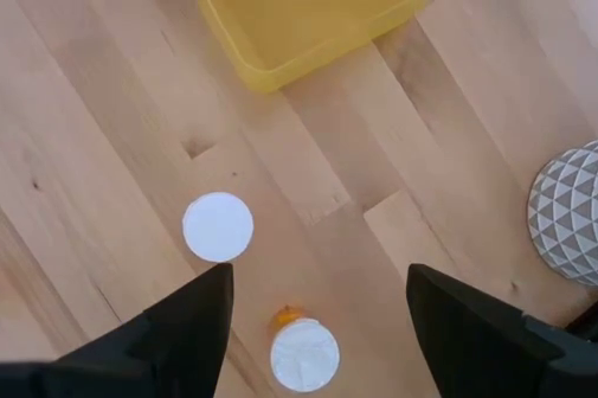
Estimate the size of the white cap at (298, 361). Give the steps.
Real size ≈ 4.4 cm
Endpoints: (279, 381), (329, 332)
Size in the image = √((329 - 279)² + (381 - 332)²) = 70 px
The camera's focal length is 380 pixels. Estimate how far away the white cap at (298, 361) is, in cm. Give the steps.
Depth = focal length · real size / size in the image = 380 · 4.4 / 70 = 23.9 cm
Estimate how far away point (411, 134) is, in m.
0.334
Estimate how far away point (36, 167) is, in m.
0.292
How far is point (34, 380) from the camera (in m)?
0.034
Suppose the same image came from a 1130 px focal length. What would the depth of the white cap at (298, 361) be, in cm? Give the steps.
Depth = focal length · real size / size in the image = 1130 · 4.4 / 70 = 71.0 cm
